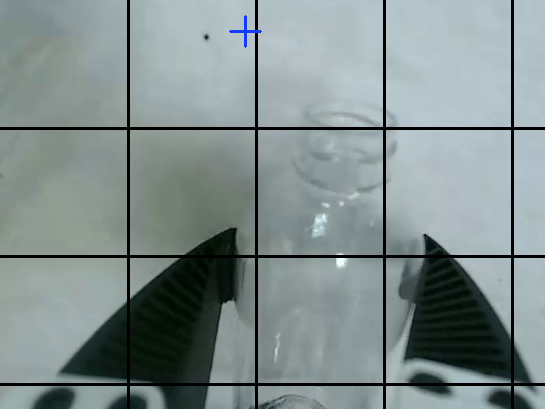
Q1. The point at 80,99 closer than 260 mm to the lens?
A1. yes

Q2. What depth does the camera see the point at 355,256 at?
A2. 117 mm from the camera.

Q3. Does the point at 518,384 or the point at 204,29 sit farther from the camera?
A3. The point at 204,29 is further away.

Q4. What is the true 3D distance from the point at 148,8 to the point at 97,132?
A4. 34 mm

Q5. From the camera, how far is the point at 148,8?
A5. Roughly 96 mm.

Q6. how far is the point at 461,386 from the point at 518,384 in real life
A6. 10 mm or so.

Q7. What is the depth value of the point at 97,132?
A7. It's 112 mm away.

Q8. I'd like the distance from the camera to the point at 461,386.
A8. It's roughly 76 mm from the lens.

